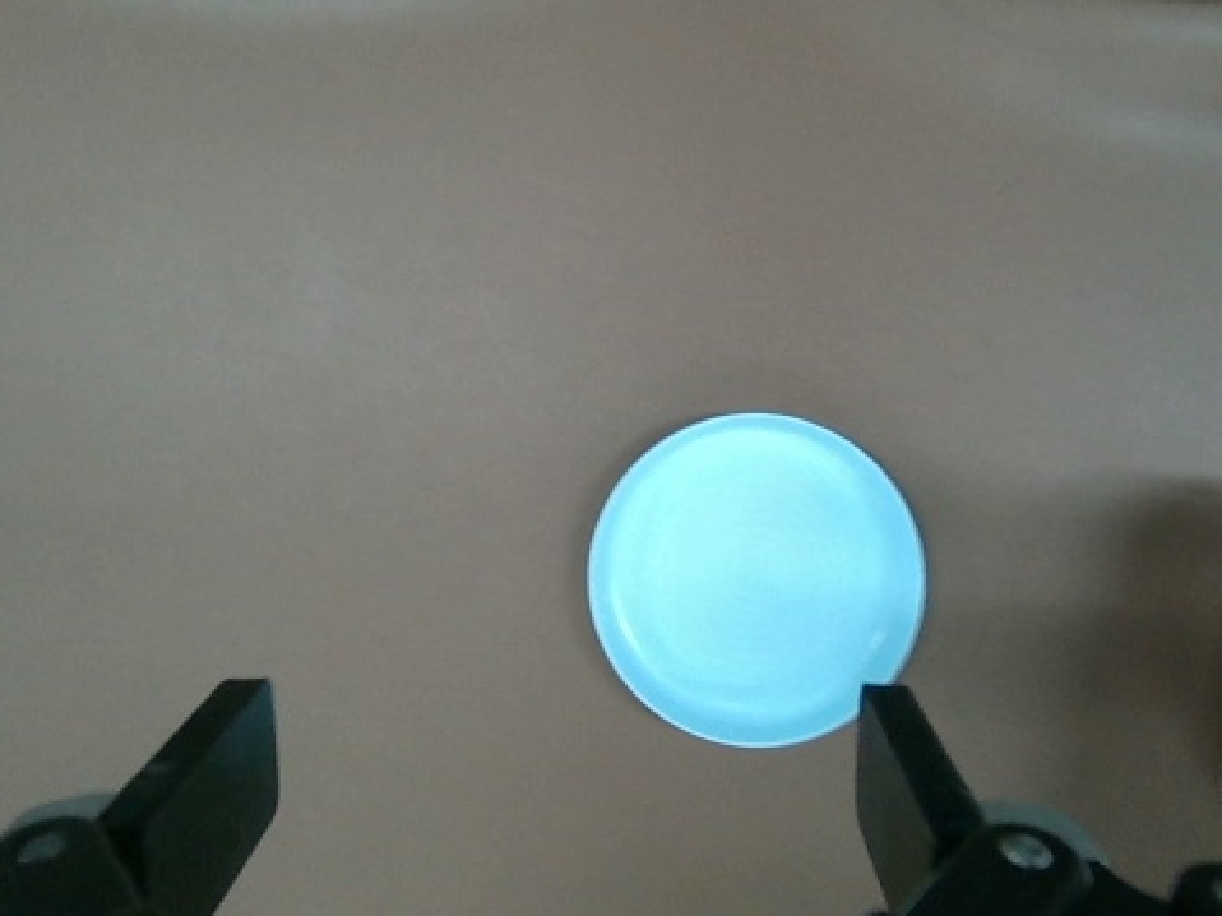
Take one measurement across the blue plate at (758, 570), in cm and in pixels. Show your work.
Real size: about 18.6 cm
Edge pixels: (638, 697), (872, 462)
Apparent size = sqrt((872 - 638)^2 + (697 - 462)^2) = 332 px
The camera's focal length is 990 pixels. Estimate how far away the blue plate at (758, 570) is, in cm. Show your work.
Depth = focal length * real size / apparent size = 990 * 18.6 / 332 = 55.5 cm
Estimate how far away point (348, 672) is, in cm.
57.5
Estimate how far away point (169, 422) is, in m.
0.59
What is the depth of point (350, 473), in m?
0.58
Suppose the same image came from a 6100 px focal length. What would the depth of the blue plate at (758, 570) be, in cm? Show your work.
Depth = focal length * real size / apparent size = 6100 * 18.6 / 332 = 341.7 cm
